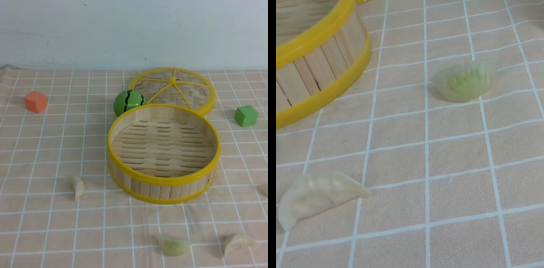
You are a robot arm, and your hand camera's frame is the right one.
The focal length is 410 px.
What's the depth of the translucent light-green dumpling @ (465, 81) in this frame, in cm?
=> Roughly 35 cm from the viewpoint.
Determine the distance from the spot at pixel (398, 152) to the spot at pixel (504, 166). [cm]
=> It's about 9 cm.
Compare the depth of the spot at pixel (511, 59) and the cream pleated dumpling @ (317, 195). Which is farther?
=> The spot at pixel (511, 59) is the more distant one.
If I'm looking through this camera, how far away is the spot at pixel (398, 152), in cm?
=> About 33 cm from the camera.
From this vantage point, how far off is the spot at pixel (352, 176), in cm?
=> Looks like 32 cm.
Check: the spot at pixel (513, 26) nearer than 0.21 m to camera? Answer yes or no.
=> no
